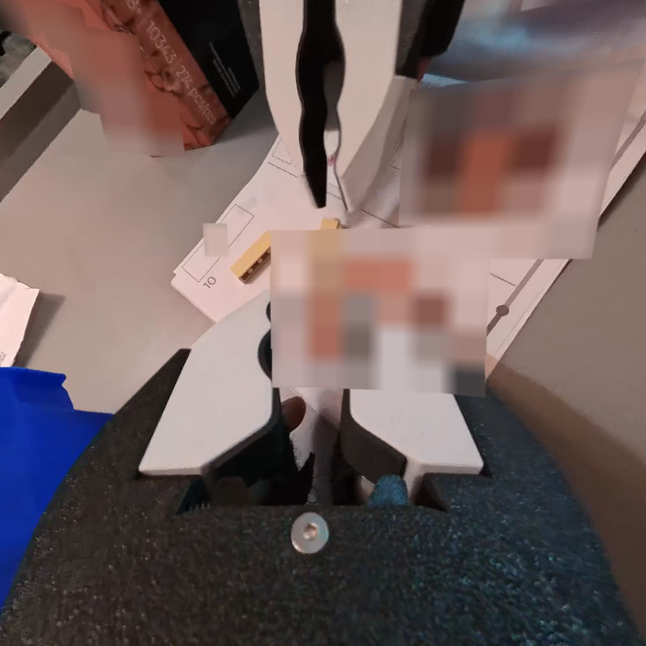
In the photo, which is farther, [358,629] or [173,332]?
[173,332]

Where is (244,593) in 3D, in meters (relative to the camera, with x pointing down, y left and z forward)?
(0.038, 0.011, 0.044)

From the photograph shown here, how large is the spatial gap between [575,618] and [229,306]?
0.559ft

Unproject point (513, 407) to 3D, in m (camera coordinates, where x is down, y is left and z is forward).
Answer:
(0.034, -0.075, 0.130)

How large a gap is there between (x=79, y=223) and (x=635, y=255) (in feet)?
1.143

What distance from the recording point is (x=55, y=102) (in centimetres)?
31.7

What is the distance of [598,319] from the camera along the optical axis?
13.1cm

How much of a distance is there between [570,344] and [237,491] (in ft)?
0.450

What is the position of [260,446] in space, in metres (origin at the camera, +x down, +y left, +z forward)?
(0.027, 0.014, 0.070)

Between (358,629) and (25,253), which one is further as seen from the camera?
(25,253)

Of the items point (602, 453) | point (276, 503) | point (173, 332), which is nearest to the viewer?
point (602, 453)

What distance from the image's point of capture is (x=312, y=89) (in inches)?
5.24

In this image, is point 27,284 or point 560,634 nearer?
point 560,634

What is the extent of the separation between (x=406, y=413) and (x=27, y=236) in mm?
346

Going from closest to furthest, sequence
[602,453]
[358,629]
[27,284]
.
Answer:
[358,629]
[602,453]
[27,284]

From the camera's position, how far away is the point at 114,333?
20.0cm

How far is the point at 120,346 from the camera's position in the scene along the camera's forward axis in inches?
7.67

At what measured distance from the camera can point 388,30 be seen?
10.3 centimetres

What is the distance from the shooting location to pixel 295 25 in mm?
119

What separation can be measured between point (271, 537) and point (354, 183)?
0.130 metres

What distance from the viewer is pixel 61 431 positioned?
133mm

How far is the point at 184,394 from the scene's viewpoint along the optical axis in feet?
0.258

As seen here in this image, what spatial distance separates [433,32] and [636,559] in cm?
19.0
